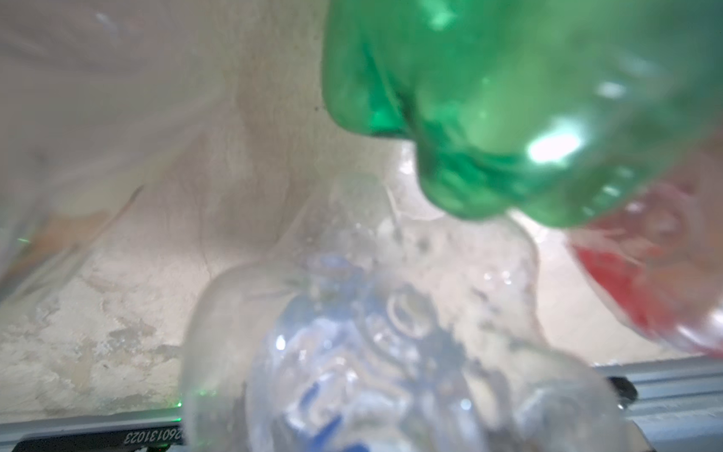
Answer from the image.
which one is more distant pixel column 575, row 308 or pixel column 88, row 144 Pixel column 575, row 308 is the farther one.
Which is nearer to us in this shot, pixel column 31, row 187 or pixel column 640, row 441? That would be pixel column 31, row 187.
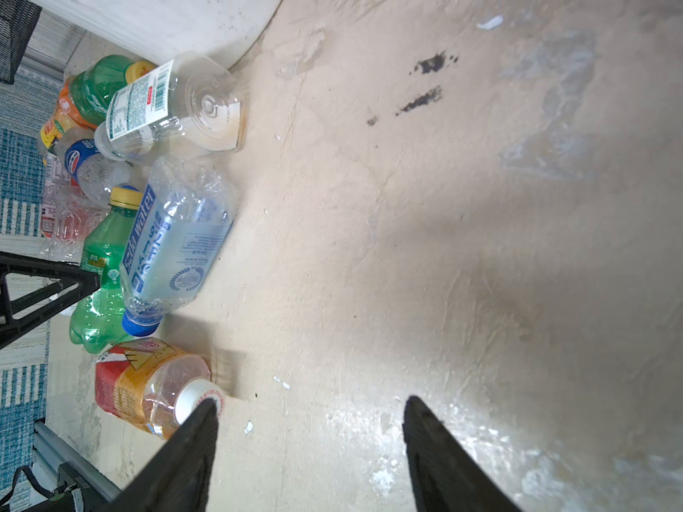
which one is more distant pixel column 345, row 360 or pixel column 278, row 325 Pixel column 278, row 325 is the farther one.
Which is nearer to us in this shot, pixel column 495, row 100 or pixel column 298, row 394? That would be pixel column 495, row 100.
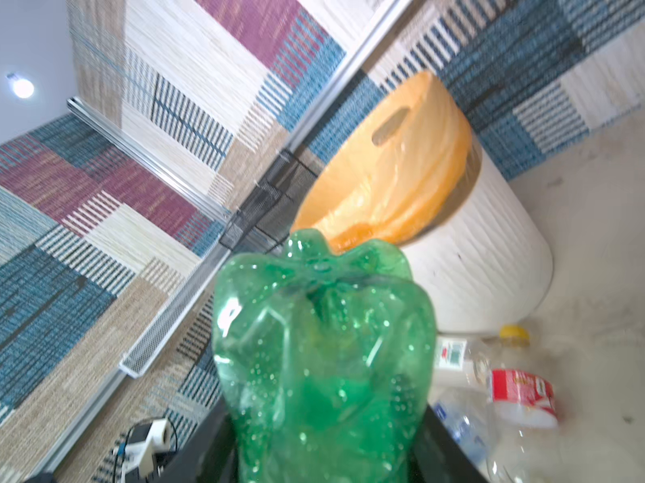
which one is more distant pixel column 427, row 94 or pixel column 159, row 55 Pixel column 159, row 55 is the farther one.
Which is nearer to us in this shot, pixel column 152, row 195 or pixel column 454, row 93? That would be pixel column 454, row 93.
